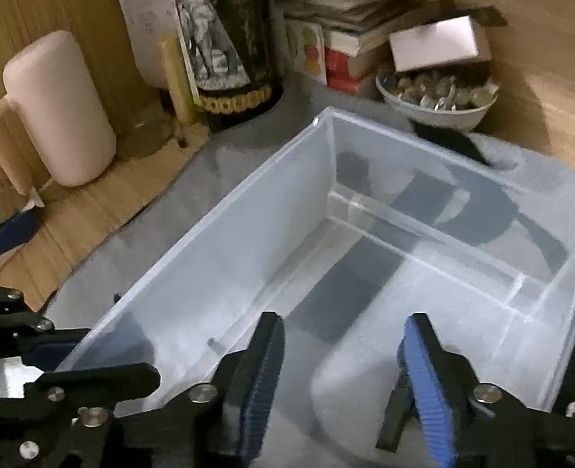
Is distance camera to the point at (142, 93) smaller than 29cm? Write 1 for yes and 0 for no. 0
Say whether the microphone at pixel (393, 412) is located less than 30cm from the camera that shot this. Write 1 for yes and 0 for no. 1
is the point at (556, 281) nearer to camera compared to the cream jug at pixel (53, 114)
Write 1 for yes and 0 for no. 1
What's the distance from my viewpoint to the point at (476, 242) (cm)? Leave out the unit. 19.0
